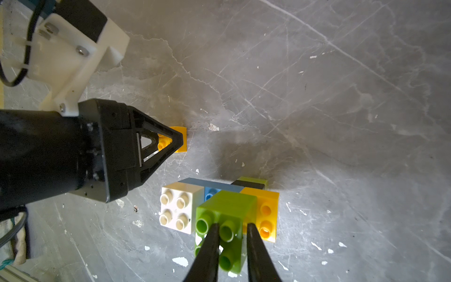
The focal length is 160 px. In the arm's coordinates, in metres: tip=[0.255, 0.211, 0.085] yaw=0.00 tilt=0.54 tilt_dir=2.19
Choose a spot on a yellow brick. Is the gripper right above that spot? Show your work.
Yellow brick: pixel (267, 212)
Where the gripper would land: (232, 231)
Error right in the picture ≈ 0.018 m
Error up in the picture ≈ 0.003 m
Picture right, in the arm's axes = (cos(yaw), sin(yaw)) = (cos(0.00), sin(0.00)) = (1.000, 0.000)
Picture up, in the arm's axes = (-sin(yaw), cos(yaw)) = (0.000, 1.000)
Move = error right × picture right + error up × picture up = 0.018 × (1.000, 0.000) + 0.003 × (0.000, 1.000) = (0.018, 0.003) m
Target = tip + move = (0.255, 0.211) + (0.018, 0.003) = (0.273, 0.214) m
Length of the move = √(0.018² + 0.003²) = 0.018 m
Lined up (within 0.02 m)? 0.018 < 0.02, so yes
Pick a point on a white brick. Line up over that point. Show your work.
White brick: pixel (179, 209)
Where the gripper would land: (232, 231)
Error right in the picture ≈ -0.048 m
Error up in the picture ≈ -0.001 m
Picture right, in the arm's axes = (cos(yaw), sin(yaw)) = (cos(0.00), sin(0.00)) = (1.000, 0.000)
Picture up, in the arm's axes = (-sin(yaw), cos(yaw)) = (0.000, 1.000)
Move = error right × picture right + error up × picture up = -0.048 × (1.000, 0.000) + (-0.001) × (0.000, 1.000) = (-0.048, -0.001) m
Target = tip + move = (0.255, 0.211) + (-0.048, -0.001) = (0.207, 0.210) m
Length of the move = √((-0.048)² + (-0.001)²) = 0.048 m
Lined up already (within 0.02 m)? 0.048 ≥ 0.02, so no
